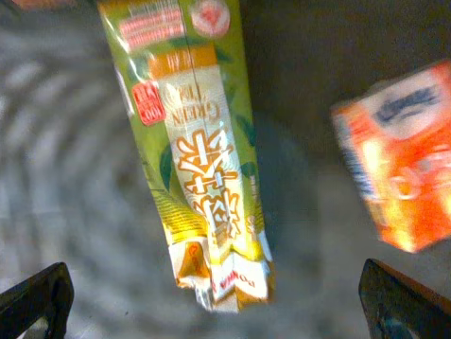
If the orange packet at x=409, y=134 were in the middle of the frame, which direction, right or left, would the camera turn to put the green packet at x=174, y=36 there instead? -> Left
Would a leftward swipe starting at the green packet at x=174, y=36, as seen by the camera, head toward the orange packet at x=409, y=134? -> No
